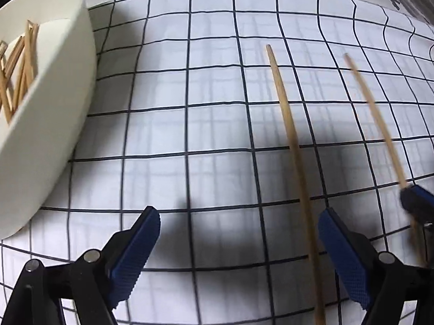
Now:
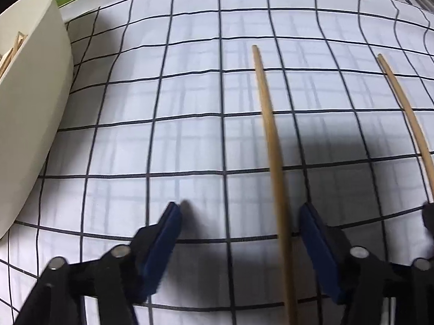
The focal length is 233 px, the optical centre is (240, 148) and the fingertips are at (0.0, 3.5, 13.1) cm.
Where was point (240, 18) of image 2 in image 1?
[253, 19]
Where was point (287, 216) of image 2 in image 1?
[305, 184]
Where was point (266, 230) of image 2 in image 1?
[290, 196]
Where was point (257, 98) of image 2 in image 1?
[274, 90]
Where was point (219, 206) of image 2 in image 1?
[251, 177]
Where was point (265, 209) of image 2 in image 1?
[288, 178]
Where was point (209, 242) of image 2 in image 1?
[245, 208]
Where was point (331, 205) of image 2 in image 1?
[338, 176]
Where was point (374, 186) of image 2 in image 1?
[369, 162]
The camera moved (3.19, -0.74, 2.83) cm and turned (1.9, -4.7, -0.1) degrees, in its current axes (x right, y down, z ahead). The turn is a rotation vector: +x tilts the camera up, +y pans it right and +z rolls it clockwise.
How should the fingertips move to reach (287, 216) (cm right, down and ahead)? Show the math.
Match in image 1: (305, 184)
Lens distortion: small
With the camera's turn undone = (305, 184) rotated by (-1.9, 4.7, 0.1) degrees = (327, 193)
Shift in x = 327 - 287 = 40 px
Pixels from centre = 327 - 240 = 87 px
Depth = (focal length × move right - pixels from centre × move ahead) / shift = (233 × 3.19 - 87 × 2.83) / 40 = (743.27 - 246.21) / 40 = 497.06 / 40 = 12.4 cm
Right of the camera ≈ 2.7 cm
Down from the camera ≈ 3.8 cm
Offset = (right, down, depth) - fingertips = (2.7, 3.8, 12.4) - (0.0, 3.5, 13.1) = (2.7, 0.3, -0.7) cm
Is that point where the fingertips would close? maybe
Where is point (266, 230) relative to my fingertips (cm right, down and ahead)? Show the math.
Match in image 1: (290, 196)
Lens distortion: small
With the camera's turn undone = (290, 196) rotated by (-1.9, 4.7, 0.1) degrees = (311, 205)
Shift in x = 311 - 266 = 45 px
Pixels from centre = 311 - 240 = 71 px
Depth = (focal length × move right - pixels from centre × move ahead) / shift = (233 × 3.19 - 71 × 2.83) / 45 = (743.27 - 200.93) / 45 = 542.34 / 45 = 12.1 cm
Right of the camera ≈ 1.4 cm
Down from the camera ≈ 4.5 cm
Offset = (right, down, depth) - fingertips = (1.4, 4.5, 12.1) - (0.0, 3.5, 13.1) = (1.4, 1.0, -1.0) cm
Is that point where the fingertips would close? yes
